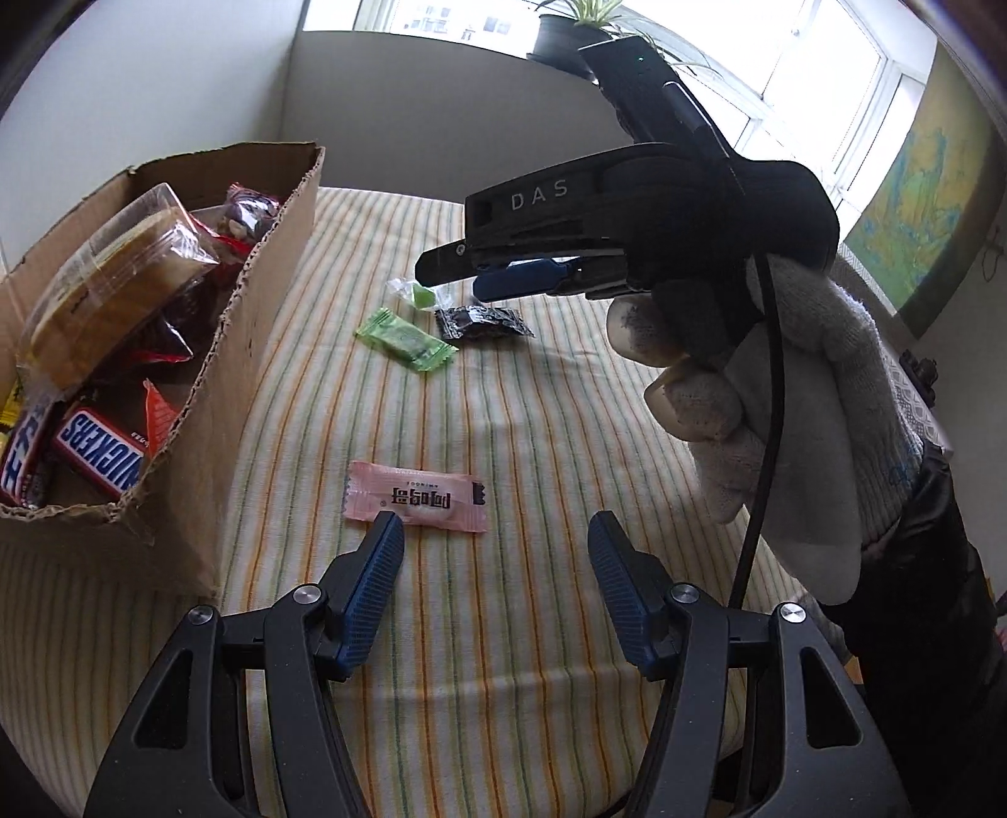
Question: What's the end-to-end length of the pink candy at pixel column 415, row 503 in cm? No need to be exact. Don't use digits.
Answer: Five centimetres

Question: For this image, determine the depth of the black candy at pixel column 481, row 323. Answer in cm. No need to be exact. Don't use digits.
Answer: Twenty centimetres

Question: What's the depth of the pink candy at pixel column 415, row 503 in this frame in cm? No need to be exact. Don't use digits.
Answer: Thirteen centimetres

